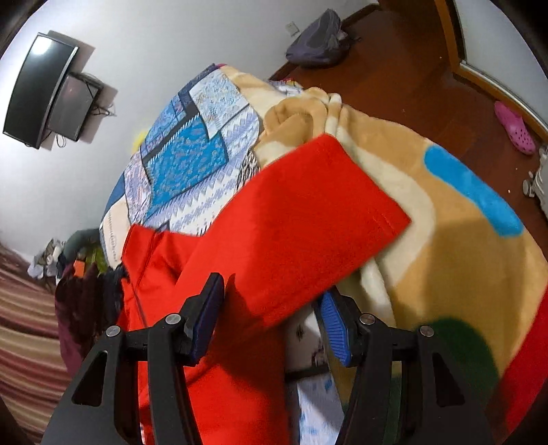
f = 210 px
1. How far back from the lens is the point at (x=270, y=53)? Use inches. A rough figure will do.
Approximately 42 inches.
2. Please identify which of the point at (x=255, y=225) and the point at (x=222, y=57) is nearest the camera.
The point at (x=255, y=225).
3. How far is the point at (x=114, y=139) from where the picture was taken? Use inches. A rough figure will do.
Approximately 41 inches.
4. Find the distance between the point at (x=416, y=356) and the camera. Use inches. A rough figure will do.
Approximately 2 inches.
